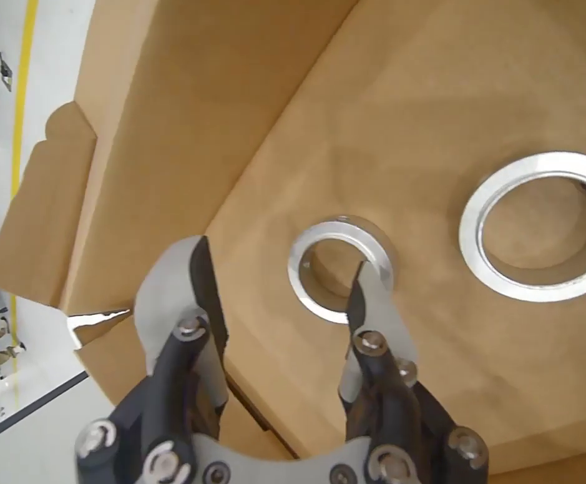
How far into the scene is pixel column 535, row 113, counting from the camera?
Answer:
Pixel column 535, row 113 sits 98 millimetres from the camera.
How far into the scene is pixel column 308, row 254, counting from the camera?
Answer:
Pixel column 308, row 254 sits 145 millimetres from the camera.
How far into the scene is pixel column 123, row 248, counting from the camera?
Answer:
Pixel column 123, row 248 sits 159 millimetres from the camera.
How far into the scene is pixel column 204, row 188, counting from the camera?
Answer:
Pixel column 204, row 188 sits 155 millimetres from the camera.
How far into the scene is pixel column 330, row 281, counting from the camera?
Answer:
Pixel column 330, row 281 sits 150 millimetres from the camera.
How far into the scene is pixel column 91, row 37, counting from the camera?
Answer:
Pixel column 91, row 37 sits 278 millimetres from the camera.
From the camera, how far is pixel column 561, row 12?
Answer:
Along the camera's viewing axis, pixel column 561, row 12 is 88 millimetres out.
